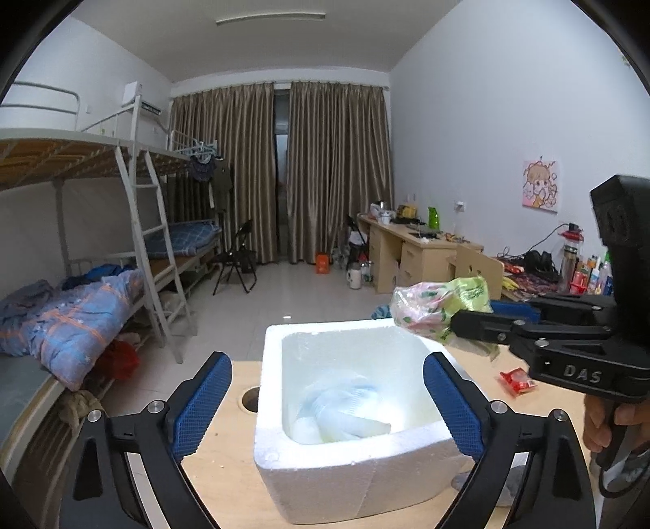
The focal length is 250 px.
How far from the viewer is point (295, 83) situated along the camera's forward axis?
8.889ft

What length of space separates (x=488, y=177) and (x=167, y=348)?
2.72 metres

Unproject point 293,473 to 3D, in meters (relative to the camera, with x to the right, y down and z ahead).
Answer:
(-0.020, 0.113, 0.116)

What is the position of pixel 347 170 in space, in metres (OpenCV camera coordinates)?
(0.289, -1.586, 3.272)

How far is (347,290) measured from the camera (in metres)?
2.69

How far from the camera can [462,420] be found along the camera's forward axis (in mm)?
72

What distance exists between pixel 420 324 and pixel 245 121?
3.71 m

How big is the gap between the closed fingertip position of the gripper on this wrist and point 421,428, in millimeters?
90

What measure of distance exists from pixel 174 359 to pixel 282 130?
322.2cm

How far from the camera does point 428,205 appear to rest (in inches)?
95.60

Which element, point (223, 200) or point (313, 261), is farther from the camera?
point (313, 261)

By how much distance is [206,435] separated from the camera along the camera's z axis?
0.28 meters

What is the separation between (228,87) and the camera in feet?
8.53

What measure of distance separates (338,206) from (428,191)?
1.36m

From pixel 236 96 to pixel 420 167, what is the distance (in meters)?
2.72

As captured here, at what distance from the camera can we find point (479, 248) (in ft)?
5.29

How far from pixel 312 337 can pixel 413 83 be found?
336.0 centimetres

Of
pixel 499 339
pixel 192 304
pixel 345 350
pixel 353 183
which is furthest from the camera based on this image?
pixel 353 183

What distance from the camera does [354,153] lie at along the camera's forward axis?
3174 mm

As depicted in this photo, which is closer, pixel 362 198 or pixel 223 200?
pixel 223 200

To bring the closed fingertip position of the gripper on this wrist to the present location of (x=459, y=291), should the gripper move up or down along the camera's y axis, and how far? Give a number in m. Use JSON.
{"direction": "up", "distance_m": 0.029}

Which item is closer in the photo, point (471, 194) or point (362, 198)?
point (471, 194)

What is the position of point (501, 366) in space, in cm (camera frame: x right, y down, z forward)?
(36.1, 17.1, 40.5)

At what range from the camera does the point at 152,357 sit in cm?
143.2

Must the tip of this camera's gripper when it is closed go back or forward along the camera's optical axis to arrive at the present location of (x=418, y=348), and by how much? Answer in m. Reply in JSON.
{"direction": "forward", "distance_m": 0.120}

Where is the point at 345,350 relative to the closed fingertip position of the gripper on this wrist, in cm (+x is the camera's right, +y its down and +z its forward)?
(2.1, 4.1, 14.5)

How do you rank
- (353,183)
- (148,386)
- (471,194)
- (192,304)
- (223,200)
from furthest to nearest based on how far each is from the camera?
(353,183)
(223,200)
(192,304)
(471,194)
(148,386)
